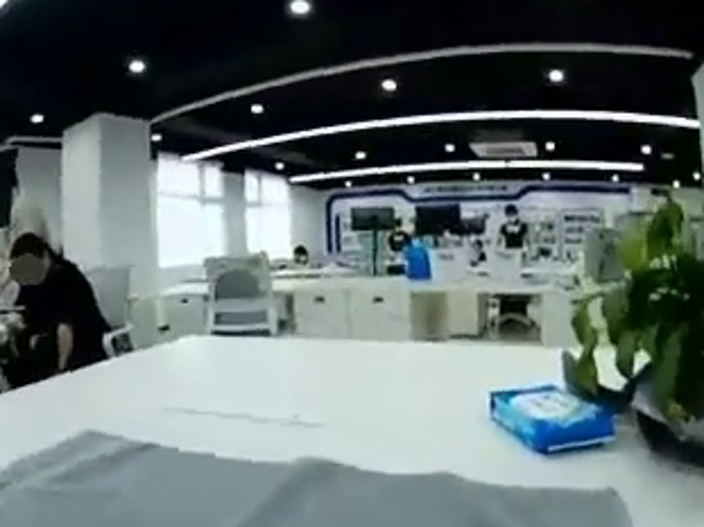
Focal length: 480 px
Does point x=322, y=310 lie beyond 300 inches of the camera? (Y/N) N.
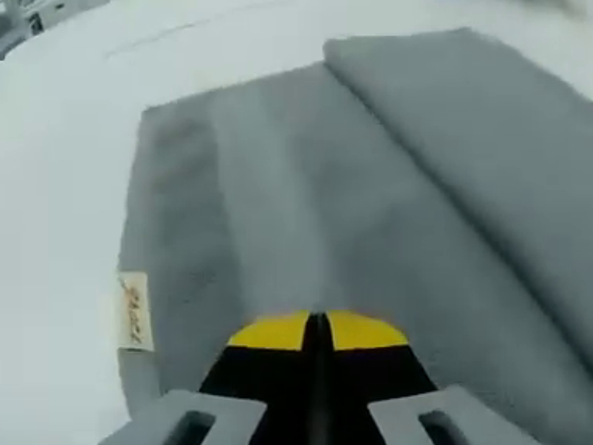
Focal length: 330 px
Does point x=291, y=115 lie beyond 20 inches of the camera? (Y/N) N.
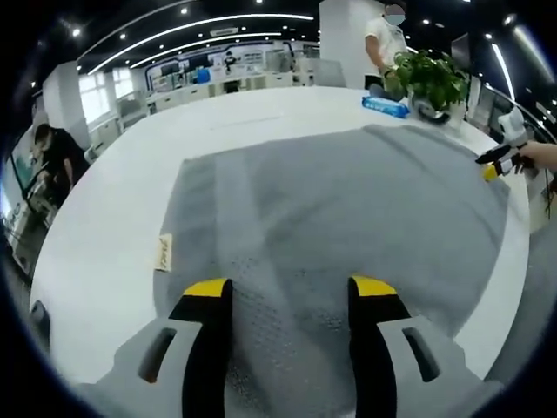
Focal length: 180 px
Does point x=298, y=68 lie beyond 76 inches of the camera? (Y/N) Y.
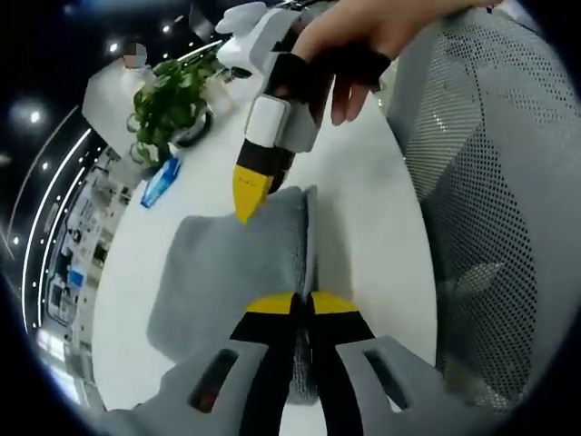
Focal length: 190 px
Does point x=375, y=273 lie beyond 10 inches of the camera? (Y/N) N.
